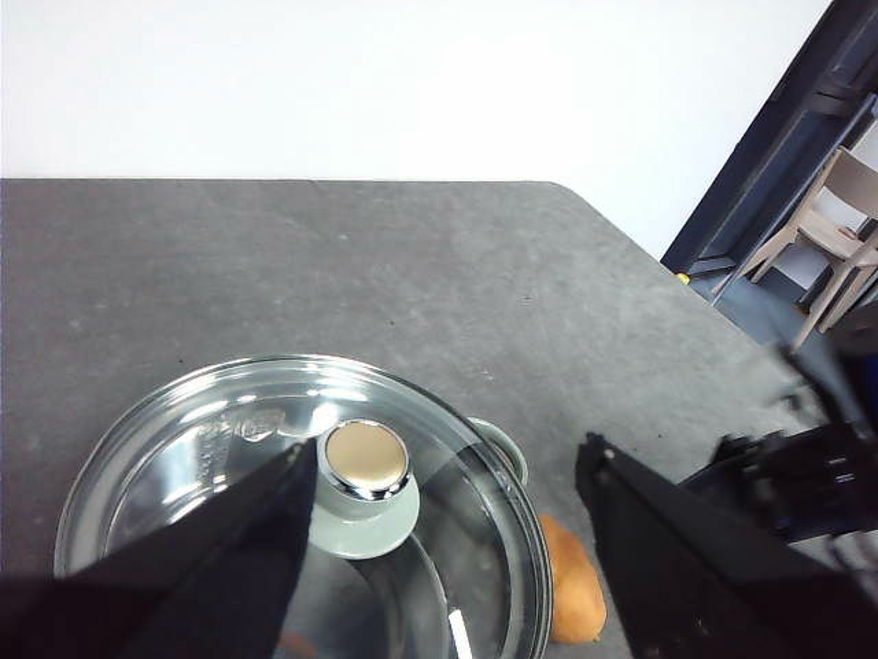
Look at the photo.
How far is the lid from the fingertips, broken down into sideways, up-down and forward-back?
left by 1.4 centimetres, down by 21.7 centimetres, forward by 21.9 centimetres
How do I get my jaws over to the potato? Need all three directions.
right by 9.4 centimetres, down by 27.3 centimetres, forward by 23.5 centimetres
